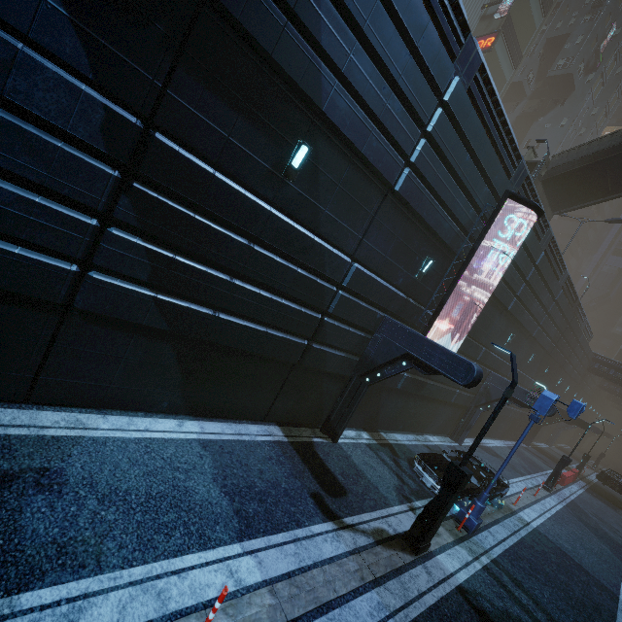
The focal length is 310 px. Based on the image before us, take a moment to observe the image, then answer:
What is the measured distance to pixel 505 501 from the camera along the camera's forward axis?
14.4 metres

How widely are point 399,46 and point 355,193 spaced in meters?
3.44

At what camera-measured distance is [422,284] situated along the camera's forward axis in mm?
12078

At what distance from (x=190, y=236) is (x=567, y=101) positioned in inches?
2218

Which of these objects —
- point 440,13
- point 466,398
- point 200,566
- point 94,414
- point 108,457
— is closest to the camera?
point 200,566

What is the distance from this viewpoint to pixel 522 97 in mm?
45500

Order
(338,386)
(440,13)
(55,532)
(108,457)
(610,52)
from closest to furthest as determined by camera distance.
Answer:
1. (55,532)
2. (108,457)
3. (440,13)
4. (338,386)
5. (610,52)

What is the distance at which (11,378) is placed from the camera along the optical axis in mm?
5941

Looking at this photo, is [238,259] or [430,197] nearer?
[238,259]

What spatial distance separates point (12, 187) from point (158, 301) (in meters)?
2.88

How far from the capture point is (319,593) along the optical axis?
221 inches

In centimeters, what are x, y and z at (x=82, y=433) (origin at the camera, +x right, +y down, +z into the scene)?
(-462, 248, 628)

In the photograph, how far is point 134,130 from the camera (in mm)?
5355

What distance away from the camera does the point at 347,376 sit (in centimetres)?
1145

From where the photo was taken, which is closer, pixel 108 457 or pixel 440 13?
pixel 108 457

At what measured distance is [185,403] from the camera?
8281 millimetres

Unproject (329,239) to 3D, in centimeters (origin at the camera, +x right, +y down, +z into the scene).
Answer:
(54, -202, 880)

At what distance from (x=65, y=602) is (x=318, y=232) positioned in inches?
320

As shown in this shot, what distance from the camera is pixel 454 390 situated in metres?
17.3

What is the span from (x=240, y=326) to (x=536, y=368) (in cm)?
2690

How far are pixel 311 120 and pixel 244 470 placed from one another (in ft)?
27.9

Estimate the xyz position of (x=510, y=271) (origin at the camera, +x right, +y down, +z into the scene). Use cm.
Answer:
(987, -195, 1538)

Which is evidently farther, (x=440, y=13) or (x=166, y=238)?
(x=440, y=13)
